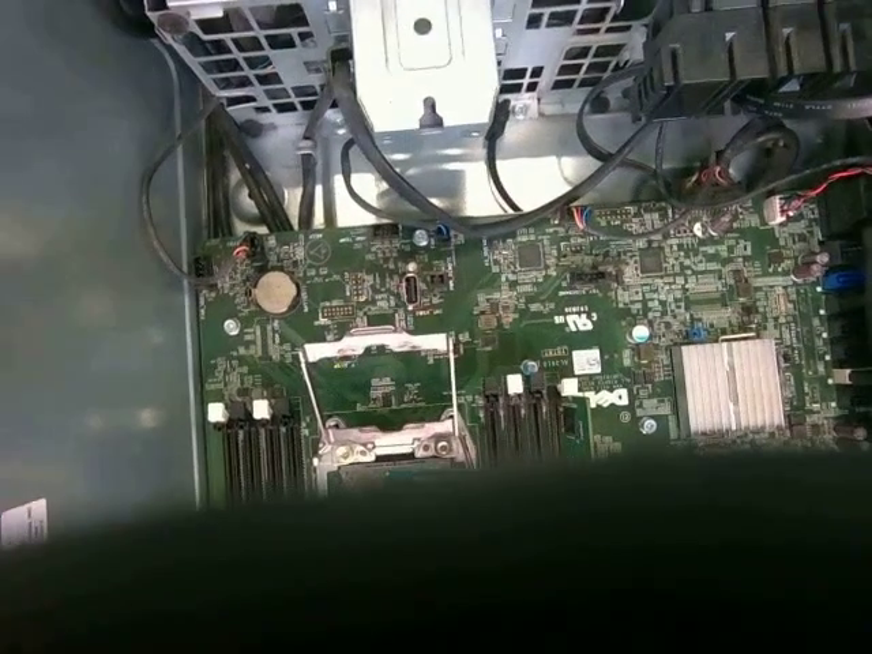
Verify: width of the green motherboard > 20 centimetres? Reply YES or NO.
NO
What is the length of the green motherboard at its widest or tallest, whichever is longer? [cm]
approximately 30.0 centimetres
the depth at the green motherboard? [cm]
approximately 25.9 centimetres
